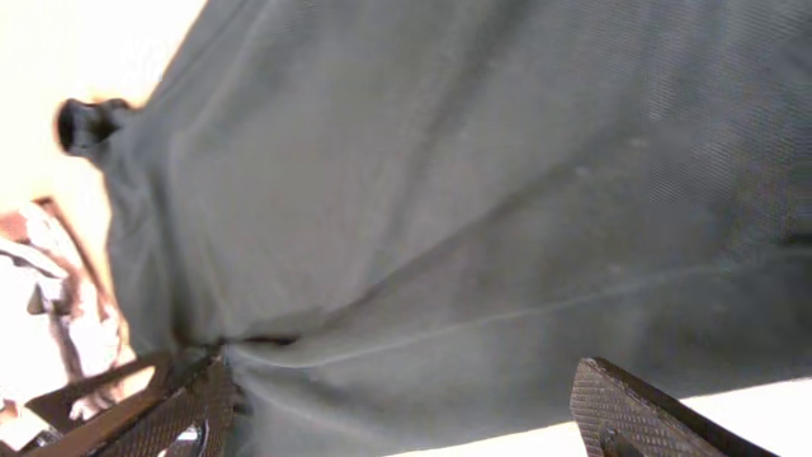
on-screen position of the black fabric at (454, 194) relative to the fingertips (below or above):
Above
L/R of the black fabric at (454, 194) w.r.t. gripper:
Right
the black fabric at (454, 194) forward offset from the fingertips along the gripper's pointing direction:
97 mm
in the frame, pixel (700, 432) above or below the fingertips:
Below
